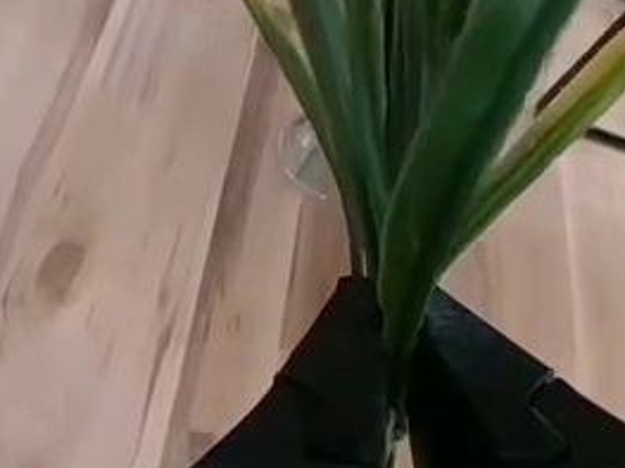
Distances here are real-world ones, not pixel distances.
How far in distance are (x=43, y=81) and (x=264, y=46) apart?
13.8 cm

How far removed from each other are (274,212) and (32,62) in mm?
153

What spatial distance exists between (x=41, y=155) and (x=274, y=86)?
0.147 metres

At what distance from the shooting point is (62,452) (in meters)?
0.325

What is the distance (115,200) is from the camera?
0.389 metres

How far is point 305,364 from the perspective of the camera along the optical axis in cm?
7.8

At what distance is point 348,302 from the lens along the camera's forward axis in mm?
97

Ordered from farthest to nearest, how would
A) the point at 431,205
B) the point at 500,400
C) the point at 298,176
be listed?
the point at 298,176 → the point at 431,205 → the point at 500,400

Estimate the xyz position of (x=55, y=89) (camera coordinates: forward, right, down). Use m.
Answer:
(0.407, -0.136, -0.077)

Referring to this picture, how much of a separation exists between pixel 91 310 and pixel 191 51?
175 mm

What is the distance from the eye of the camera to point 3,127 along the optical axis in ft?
1.261

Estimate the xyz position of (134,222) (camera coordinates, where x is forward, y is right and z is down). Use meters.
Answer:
(0.387, -0.089, -0.006)

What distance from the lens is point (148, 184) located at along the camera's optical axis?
1.313 feet

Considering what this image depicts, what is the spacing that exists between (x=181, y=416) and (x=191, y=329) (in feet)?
0.137

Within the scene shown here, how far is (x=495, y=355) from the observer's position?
81 millimetres

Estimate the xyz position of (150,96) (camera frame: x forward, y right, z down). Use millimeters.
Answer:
(427, -90, -77)

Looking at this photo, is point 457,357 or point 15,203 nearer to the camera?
point 457,357

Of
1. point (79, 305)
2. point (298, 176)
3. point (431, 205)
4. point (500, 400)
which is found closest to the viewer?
point (500, 400)

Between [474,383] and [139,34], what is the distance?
41.1 centimetres

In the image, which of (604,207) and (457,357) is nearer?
(457,357)

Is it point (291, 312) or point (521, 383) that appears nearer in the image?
point (521, 383)

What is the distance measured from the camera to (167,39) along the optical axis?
451mm

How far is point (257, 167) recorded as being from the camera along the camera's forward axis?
43.1 cm
